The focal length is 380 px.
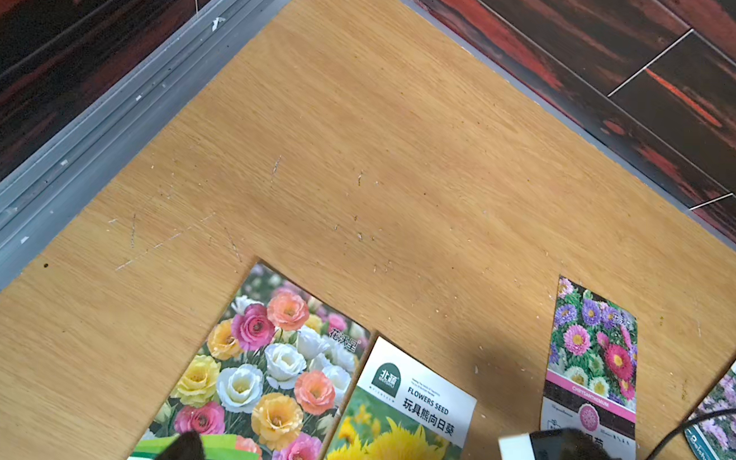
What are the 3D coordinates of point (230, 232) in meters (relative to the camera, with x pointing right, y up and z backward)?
(-0.122, -0.003, -0.335)

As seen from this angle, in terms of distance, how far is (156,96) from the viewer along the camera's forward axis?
384mm

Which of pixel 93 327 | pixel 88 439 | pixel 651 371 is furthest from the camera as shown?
pixel 651 371

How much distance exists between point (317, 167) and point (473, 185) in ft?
0.608

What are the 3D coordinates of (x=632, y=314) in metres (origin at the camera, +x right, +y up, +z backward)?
(0.319, -0.095, -0.450)

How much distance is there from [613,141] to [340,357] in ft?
1.560

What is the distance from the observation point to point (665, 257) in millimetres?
505

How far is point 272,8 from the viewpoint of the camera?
45.0 centimetres

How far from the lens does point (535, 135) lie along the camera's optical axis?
1.668 feet

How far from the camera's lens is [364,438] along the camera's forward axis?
0.311 m

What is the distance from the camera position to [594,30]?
433 millimetres

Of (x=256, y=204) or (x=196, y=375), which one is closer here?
(x=196, y=375)

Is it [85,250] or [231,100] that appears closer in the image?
[85,250]

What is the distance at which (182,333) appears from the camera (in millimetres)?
296

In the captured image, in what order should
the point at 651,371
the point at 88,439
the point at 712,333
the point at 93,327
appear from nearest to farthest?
the point at 88,439
the point at 93,327
the point at 651,371
the point at 712,333

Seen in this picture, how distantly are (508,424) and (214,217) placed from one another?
32.5cm

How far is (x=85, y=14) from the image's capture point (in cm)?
31.4

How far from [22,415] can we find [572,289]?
0.505 m

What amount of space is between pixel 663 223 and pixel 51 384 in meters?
0.700

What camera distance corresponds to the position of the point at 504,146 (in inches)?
19.01

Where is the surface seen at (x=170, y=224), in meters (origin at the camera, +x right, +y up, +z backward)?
(-0.168, 0.004, -0.322)

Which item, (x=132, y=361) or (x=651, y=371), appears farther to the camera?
(x=651, y=371)

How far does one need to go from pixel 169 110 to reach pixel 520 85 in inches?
17.43
